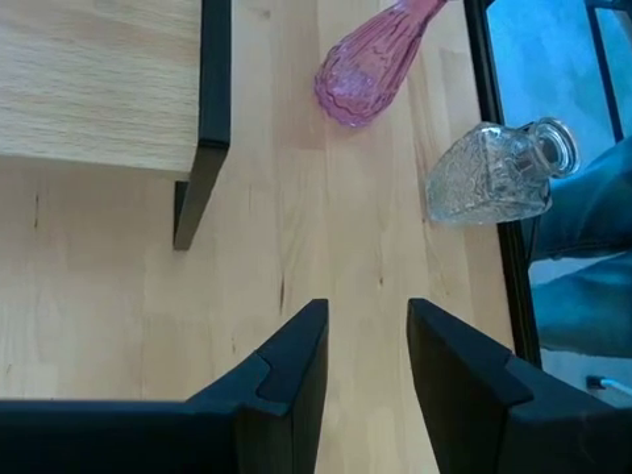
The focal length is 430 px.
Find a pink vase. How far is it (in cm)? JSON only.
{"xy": [365, 73], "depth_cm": 34.2}
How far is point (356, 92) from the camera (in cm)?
35.6
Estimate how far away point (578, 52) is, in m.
2.155
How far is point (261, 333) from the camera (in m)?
0.313
